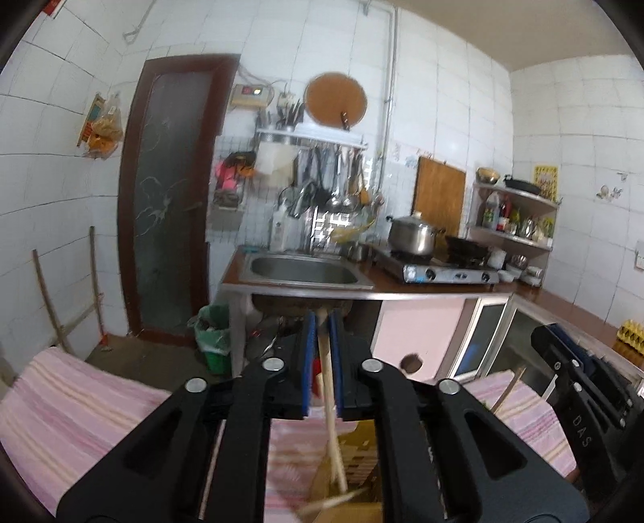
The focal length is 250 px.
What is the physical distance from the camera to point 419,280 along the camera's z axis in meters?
1.03

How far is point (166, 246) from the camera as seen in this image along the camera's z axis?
1.28 meters

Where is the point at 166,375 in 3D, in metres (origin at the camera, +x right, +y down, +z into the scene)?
(-0.918, 0.703, 1.142)

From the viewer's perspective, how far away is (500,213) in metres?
1.48

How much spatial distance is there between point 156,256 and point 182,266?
0.19 m

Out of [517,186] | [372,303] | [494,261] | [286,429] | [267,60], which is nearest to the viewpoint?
[286,429]

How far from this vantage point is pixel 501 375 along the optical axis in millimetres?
425

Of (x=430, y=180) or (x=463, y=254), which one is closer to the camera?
(x=463, y=254)

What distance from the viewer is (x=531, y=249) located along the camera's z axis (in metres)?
1.44

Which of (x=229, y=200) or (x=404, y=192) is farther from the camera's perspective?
(x=404, y=192)

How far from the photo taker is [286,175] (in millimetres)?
1198

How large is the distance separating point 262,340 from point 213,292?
1.368 ft

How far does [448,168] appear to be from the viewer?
1.49 metres

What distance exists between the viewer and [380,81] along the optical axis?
125.8cm

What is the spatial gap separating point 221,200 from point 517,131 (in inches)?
97.17

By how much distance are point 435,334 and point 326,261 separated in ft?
2.29

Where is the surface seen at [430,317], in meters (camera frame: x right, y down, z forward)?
(0.529, 0.298, 1.110)
